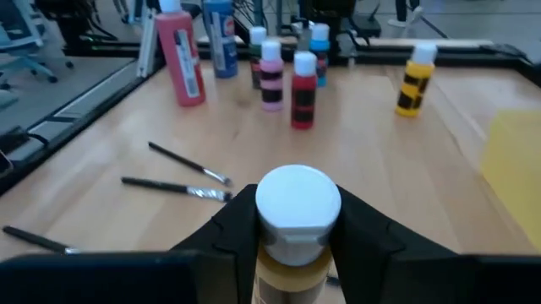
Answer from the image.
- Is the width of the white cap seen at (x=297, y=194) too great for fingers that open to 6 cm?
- no
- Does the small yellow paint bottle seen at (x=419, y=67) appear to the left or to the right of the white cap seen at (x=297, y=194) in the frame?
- right
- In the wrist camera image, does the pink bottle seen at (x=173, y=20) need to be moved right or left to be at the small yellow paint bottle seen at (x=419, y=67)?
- right
